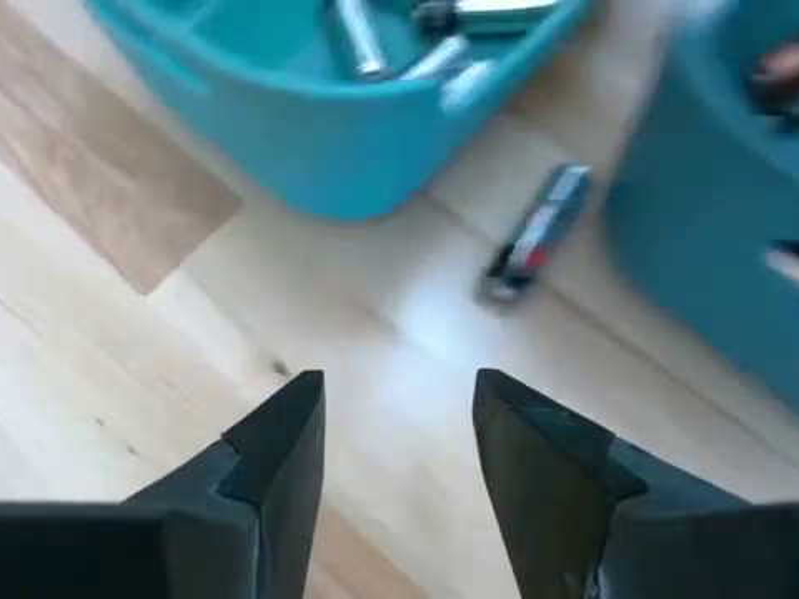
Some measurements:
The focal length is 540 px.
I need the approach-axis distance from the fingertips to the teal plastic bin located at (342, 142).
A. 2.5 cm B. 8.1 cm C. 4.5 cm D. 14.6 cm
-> A
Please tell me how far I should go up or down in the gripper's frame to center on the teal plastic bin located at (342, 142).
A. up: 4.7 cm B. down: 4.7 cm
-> A
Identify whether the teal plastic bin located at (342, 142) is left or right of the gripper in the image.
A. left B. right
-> A
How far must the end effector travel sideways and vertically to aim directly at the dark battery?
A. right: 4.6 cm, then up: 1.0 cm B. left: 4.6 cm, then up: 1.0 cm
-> A
